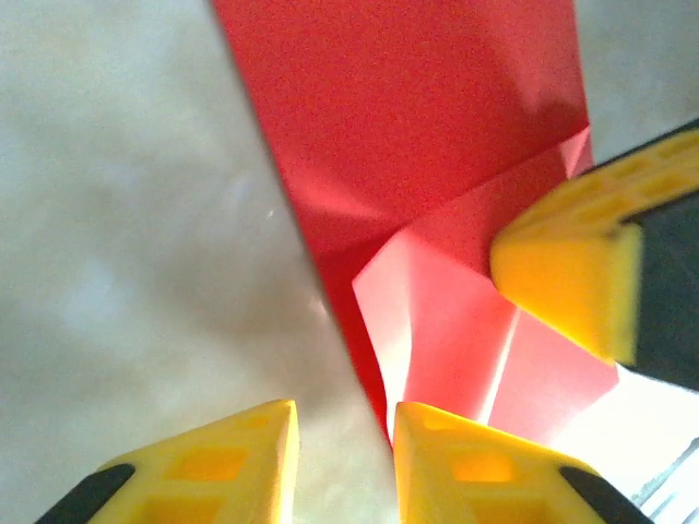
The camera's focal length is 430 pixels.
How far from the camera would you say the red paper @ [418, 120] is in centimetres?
Approx. 10.3 centimetres.
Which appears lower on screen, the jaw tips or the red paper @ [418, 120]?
The jaw tips.
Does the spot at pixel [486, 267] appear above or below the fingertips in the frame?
Above.
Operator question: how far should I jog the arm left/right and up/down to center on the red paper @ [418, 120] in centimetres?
1.7 centimetres to the right, 5.8 centimetres up.
